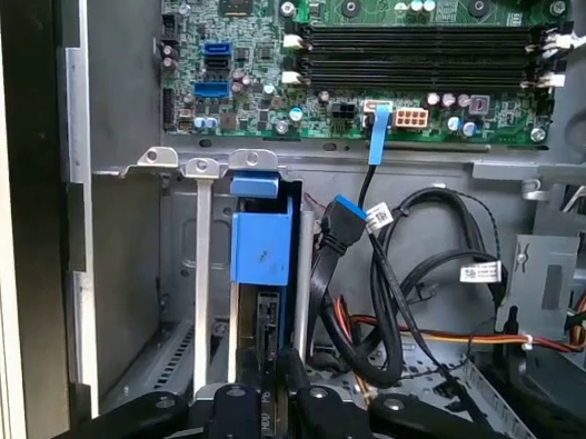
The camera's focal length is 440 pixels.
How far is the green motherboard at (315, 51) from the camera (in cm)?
26.4
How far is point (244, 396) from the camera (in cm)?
11.4
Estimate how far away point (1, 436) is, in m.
0.387
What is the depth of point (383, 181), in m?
0.302
